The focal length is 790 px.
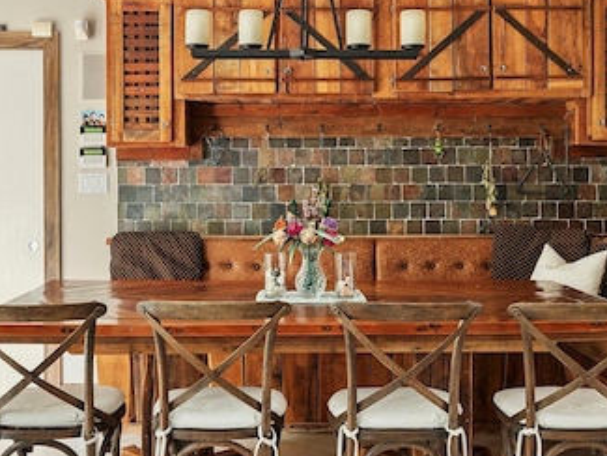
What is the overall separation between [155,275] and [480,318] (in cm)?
214

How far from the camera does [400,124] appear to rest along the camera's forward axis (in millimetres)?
4695

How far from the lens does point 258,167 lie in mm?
4728

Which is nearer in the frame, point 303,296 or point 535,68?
point 303,296

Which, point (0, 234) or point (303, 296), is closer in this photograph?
point (303, 296)

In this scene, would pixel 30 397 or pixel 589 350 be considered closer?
pixel 30 397

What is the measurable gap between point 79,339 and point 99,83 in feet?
7.62

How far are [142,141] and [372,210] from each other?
4.62 ft

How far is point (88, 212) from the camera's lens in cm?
465

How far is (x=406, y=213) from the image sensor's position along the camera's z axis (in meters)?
4.74

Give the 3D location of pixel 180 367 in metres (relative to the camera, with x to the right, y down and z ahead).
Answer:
(-0.64, 0.72, 4.18)

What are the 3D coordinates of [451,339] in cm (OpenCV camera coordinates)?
(48, 36, 260)

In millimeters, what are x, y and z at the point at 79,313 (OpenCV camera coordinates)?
(-727, 273, 2594)

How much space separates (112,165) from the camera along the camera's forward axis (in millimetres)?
4643

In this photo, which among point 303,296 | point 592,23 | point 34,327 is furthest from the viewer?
point 592,23

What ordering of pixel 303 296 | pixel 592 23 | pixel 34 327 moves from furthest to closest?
pixel 592 23, pixel 303 296, pixel 34 327

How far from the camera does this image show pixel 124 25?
14.1 feet

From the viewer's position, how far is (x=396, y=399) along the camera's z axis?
2823 mm

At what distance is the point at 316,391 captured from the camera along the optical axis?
420cm

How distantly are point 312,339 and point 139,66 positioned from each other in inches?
85.4

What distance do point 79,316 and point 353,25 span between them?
1.57 meters

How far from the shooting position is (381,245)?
14.8 feet

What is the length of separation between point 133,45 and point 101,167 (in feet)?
2.52
